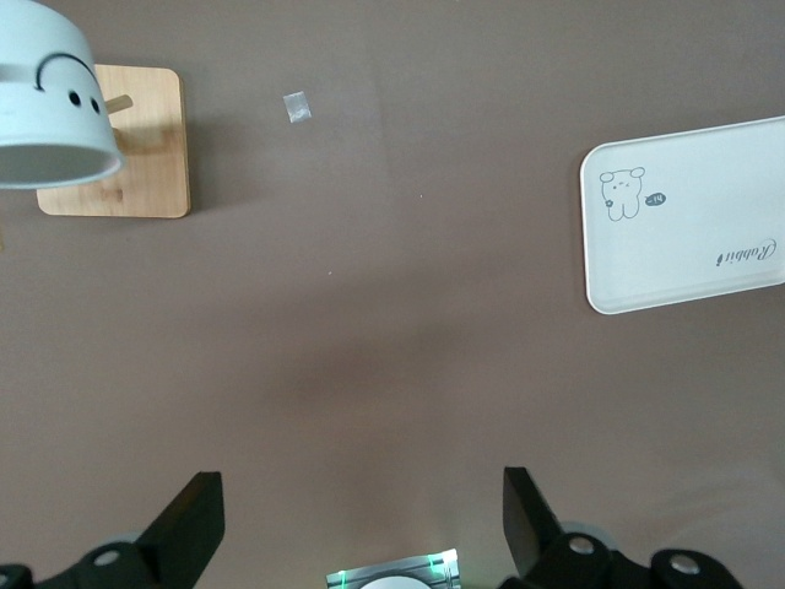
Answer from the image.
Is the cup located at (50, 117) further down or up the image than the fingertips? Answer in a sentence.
In the image, the cup located at (50, 117) appears further up.
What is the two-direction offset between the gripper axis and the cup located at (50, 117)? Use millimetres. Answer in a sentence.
Go 184 millimeters to the left and 155 millimeters up.
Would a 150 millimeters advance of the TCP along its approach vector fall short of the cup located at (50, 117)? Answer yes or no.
no
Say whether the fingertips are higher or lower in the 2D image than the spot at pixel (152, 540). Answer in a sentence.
In the 2D image, the fingertips appear higher than the spot at pixel (152, 540).
